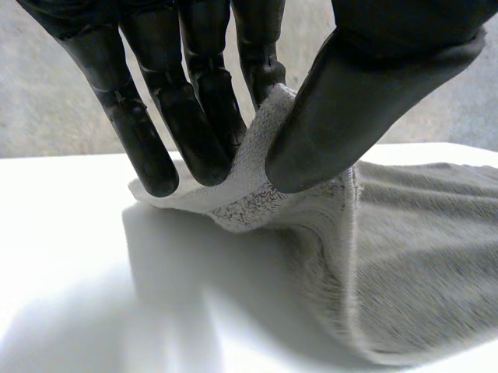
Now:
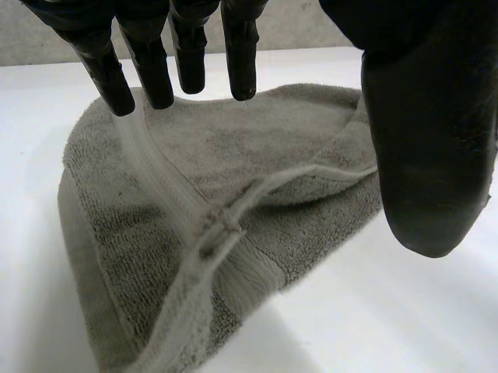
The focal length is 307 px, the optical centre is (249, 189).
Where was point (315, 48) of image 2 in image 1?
[406, 144]
